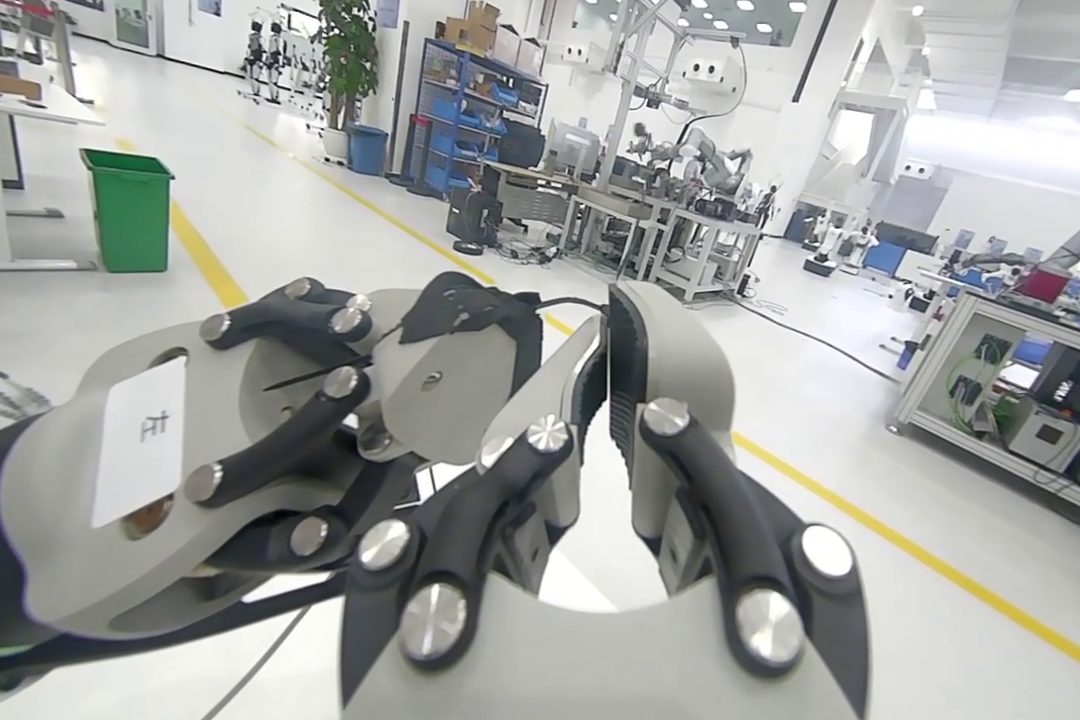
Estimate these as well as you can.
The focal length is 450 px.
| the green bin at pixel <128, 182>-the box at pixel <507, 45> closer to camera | green bin |
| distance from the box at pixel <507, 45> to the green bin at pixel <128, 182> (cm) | 367 |
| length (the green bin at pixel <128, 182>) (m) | 0.54 |
